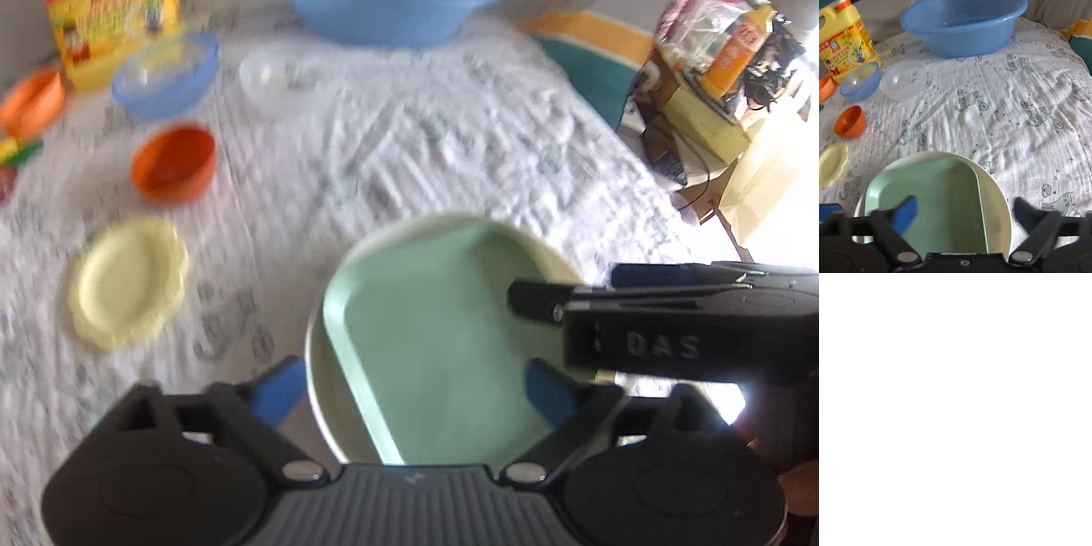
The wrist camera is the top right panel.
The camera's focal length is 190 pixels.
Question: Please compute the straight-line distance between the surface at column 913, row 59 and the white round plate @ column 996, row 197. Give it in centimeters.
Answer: 37.6 centimeters

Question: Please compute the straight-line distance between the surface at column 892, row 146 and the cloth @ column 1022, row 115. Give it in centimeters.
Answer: 19.9 centimeters

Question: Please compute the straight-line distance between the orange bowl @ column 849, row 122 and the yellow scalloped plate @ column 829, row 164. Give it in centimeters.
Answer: 8.9 centimeters

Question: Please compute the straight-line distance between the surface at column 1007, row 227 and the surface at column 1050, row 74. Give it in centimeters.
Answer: 27.2 centimeters

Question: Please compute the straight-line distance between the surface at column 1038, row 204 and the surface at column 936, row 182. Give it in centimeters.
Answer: 11.9 centimeters

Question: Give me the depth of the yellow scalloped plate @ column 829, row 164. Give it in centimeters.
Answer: 30.5 centimeters

